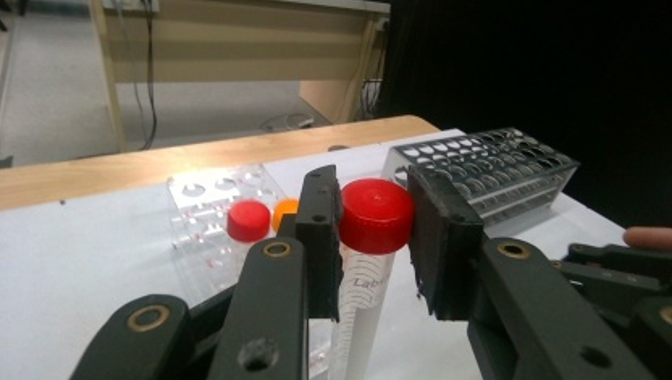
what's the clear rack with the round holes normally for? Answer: Holding tubes upright.
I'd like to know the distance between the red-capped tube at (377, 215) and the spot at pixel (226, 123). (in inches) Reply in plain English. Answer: approx 76.8in
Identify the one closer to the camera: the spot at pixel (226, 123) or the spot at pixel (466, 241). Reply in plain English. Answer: The spot at pixel (466, 241) is the nearer one.
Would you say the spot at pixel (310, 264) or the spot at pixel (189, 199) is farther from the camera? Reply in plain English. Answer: The spot at pixel (189, 199) sits farther back.
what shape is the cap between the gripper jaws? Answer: It's a short, round cylinder with a flat top.
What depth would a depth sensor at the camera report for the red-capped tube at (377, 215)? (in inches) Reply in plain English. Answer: 3.9in, roughly.
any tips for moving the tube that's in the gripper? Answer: Keep it upright and grip gently.
